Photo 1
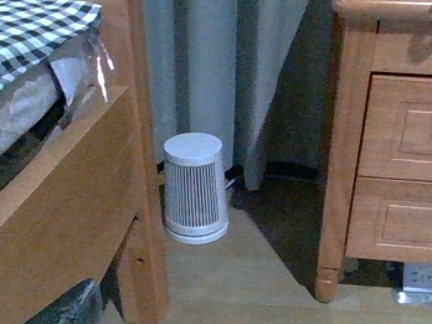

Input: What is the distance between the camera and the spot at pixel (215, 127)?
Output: 97.7 centimeters
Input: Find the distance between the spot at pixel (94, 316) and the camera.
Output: 9.7 centimeters
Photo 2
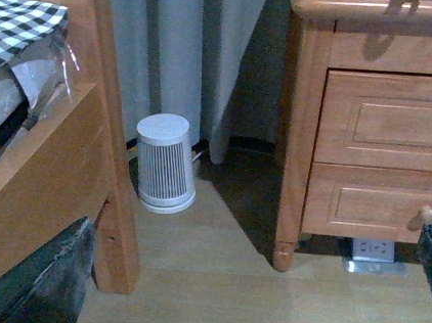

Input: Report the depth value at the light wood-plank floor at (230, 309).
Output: 70.5 centimeters
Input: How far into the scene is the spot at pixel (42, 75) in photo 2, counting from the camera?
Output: 39.9 centimeters
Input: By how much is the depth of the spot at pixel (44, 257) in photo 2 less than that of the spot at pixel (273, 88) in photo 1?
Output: 88.4 centimeters
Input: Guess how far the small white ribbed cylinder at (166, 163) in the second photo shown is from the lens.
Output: 85.9 centimeters
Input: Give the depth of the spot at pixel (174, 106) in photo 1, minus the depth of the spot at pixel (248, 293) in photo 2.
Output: 25.3 centimeters
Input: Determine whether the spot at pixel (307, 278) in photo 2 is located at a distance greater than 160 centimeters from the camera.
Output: Nope
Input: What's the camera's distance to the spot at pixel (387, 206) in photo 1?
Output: 69.6 centimeters
